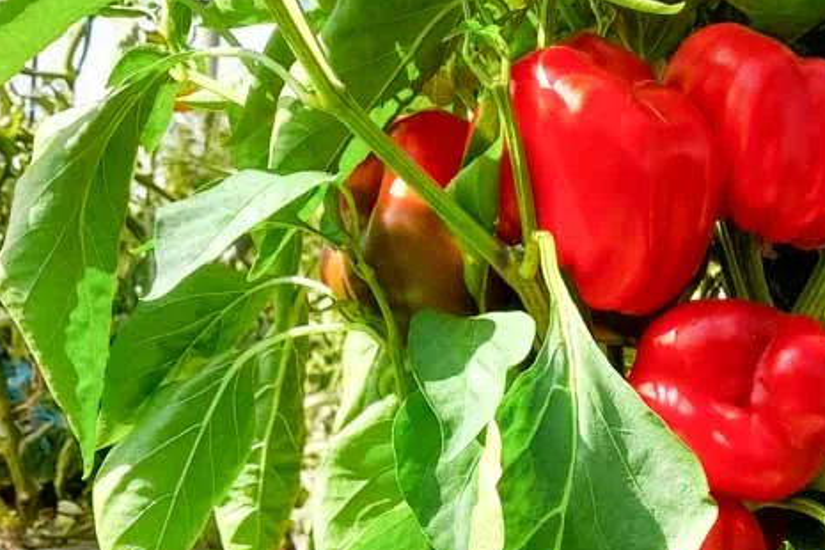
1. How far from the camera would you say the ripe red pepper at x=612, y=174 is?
roughly 750 mm
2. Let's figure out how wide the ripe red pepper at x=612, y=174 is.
roughly 80 mm
